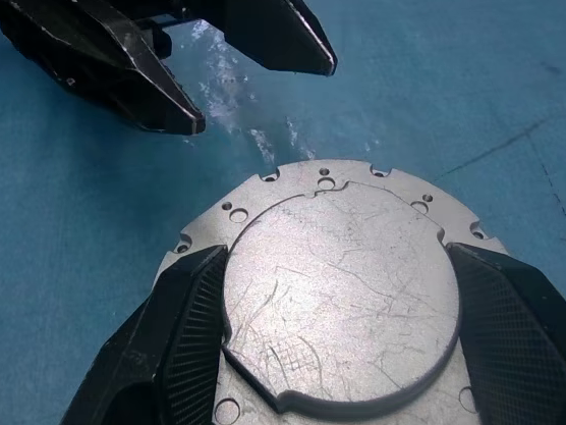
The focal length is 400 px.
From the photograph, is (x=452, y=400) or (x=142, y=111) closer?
(x=452, y=400)

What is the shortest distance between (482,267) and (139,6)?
0.140 metres

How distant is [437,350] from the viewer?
83 millimetres

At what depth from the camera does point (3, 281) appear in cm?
16.3

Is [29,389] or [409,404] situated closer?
[409,404]

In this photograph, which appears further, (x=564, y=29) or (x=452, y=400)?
(x=564, y=29)

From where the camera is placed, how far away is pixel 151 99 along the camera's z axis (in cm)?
10.4

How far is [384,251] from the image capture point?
0.098m

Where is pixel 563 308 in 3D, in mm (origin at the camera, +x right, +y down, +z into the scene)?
(49, 17, 68)

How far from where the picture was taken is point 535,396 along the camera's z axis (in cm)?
6.4

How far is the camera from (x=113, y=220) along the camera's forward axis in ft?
0.580

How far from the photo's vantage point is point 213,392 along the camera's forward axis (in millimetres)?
81

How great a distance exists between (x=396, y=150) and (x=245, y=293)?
0.139 meters

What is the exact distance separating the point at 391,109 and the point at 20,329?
7.90 inches

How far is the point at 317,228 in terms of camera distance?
0.336 ft

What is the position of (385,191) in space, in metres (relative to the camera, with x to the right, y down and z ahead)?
(0.028, -0.006, 0.109)

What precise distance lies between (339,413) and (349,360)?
0.010 meters
